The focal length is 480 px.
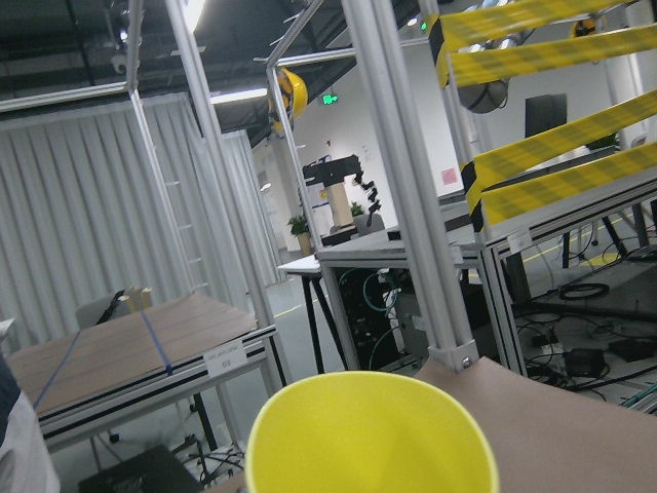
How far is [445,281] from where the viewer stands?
61.4cm

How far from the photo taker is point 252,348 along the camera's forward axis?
1142 mm

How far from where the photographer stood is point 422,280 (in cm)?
61.6

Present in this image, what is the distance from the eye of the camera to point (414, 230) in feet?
1.962

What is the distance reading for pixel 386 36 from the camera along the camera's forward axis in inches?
22.27

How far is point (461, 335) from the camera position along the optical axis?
623 mm
